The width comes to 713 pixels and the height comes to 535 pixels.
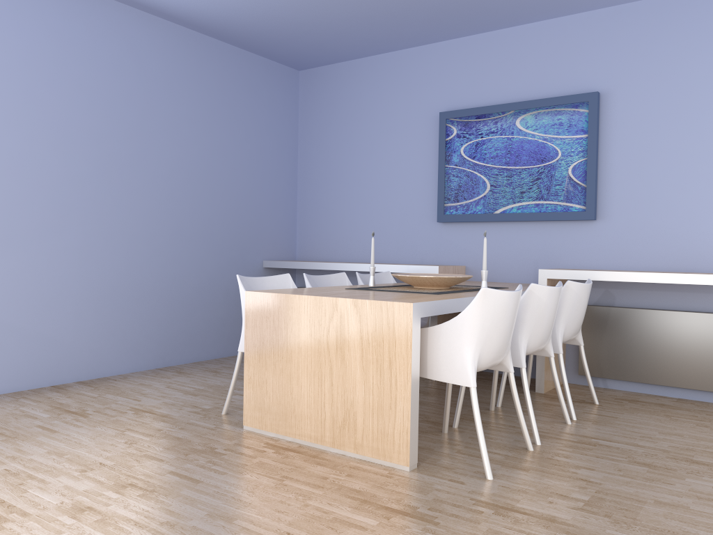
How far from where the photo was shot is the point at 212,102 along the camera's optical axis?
517 cm

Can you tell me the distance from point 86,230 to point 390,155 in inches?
101

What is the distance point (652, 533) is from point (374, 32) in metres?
4.09

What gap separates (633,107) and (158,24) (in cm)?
354

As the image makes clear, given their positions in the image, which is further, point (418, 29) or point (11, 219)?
point (418, 29)

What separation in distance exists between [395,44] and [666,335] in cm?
312

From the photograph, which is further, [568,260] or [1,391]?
[568,260]

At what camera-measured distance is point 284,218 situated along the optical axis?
5.93 m

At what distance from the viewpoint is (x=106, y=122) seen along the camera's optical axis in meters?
4.39

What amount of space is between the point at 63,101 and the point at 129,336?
171cm

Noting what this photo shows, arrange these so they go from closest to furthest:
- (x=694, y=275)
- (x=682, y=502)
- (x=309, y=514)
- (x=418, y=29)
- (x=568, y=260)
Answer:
(x=309, y=514) → (x=682, y=502) → (x=694, y=275) → (x=568, y=260) → (x=418, y=29)

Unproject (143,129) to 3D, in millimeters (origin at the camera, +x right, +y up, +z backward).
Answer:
(-1601, 1032, -4632)

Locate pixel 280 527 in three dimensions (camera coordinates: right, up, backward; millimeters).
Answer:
(-255, -871, -2068)

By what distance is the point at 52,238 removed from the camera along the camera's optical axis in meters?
4.10

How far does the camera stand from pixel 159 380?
4377 mm

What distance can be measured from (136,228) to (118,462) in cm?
233

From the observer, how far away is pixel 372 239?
3893 mm

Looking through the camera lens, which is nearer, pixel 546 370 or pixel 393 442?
pixel 393 442

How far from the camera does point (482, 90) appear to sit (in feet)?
16.2

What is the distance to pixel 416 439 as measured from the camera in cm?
266

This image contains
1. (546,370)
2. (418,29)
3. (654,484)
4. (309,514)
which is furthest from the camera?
(418,29)

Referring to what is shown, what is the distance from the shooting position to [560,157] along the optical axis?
450 centimetres

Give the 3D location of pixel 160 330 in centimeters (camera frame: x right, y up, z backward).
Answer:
(-153, -49, -481)
